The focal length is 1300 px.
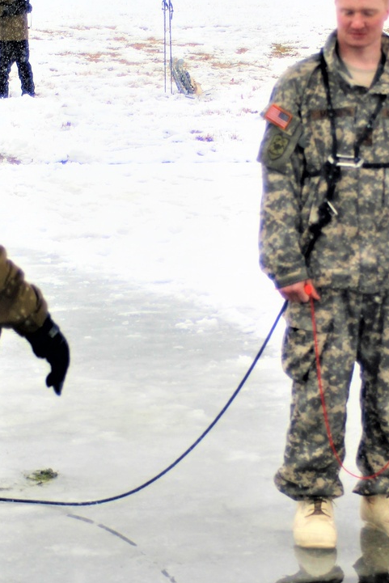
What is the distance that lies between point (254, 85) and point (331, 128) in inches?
638

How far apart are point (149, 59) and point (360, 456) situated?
1837cm

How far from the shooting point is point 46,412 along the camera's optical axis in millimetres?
5678

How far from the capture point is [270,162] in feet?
12.9

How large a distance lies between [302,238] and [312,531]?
0.93m

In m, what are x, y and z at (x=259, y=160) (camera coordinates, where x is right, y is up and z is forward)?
(0.20, 0.41, 4.12)

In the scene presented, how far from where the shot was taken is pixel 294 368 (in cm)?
406

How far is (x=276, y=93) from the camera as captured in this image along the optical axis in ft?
13.1

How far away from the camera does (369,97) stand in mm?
3934

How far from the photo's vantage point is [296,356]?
4.05m

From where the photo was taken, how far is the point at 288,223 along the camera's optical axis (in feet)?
12.9

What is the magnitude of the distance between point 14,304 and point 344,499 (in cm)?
226

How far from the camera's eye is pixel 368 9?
3834 millimetres

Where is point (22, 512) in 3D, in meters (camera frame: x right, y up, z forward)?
(-0.60, -0.76, 4.44)

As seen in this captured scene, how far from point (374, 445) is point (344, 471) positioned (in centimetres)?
77

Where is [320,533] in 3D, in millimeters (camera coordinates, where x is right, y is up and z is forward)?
(398, -762, 4081)

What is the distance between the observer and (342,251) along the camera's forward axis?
395 cm

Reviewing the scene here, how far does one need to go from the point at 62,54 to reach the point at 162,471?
1795cm
